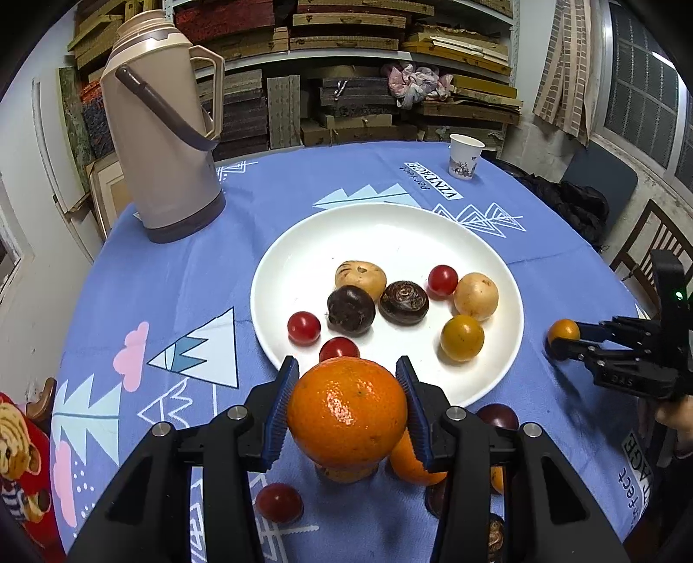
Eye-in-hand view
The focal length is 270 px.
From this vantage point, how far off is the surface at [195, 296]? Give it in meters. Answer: 0.272 meters
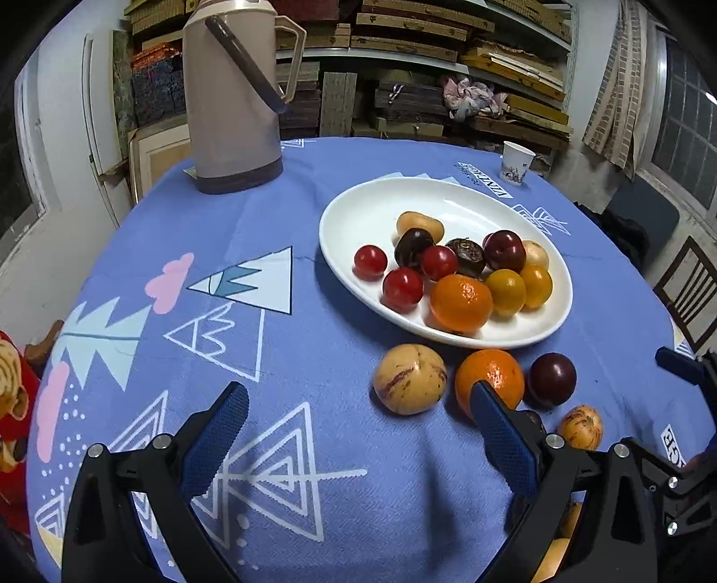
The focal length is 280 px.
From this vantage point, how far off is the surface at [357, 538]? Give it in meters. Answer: 0.110 meters
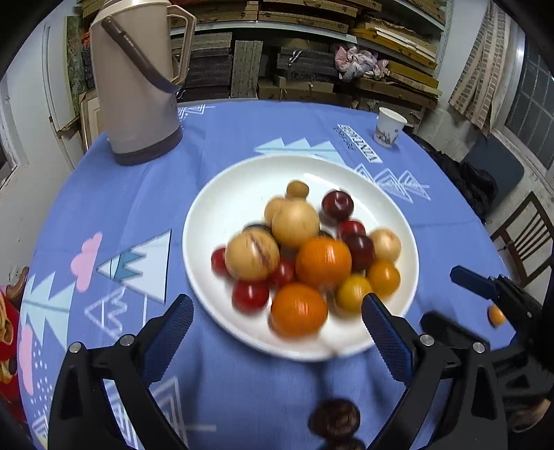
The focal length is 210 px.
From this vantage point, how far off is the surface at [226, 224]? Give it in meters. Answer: 0.238 meters
